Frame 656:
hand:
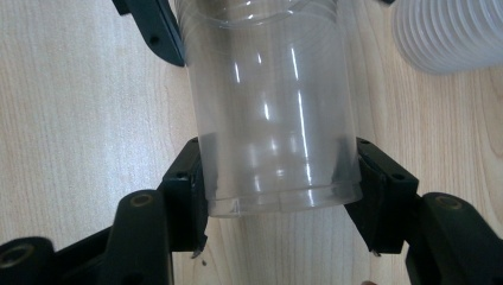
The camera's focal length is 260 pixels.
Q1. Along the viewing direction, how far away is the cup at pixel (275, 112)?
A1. 7.7 cm

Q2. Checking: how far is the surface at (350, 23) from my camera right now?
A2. 16.6 cm

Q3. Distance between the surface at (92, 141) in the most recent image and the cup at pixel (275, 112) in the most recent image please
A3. 12.3 cm

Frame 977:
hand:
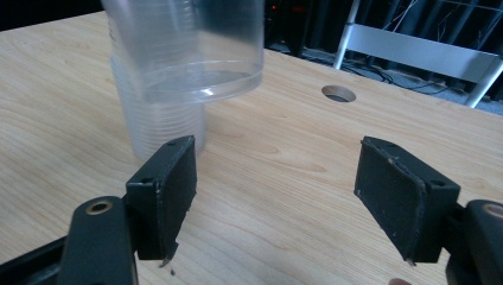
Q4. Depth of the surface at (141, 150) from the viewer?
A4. 22.8 cm

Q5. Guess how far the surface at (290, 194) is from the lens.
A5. 22.4 cm

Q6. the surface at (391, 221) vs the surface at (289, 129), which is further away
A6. The surface at (289, 129)

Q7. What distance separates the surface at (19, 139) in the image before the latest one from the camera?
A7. 14.3 cm

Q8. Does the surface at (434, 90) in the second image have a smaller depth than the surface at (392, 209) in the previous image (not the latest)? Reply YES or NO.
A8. NO

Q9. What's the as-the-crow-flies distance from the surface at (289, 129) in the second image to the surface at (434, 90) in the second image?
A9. 190.4 cm

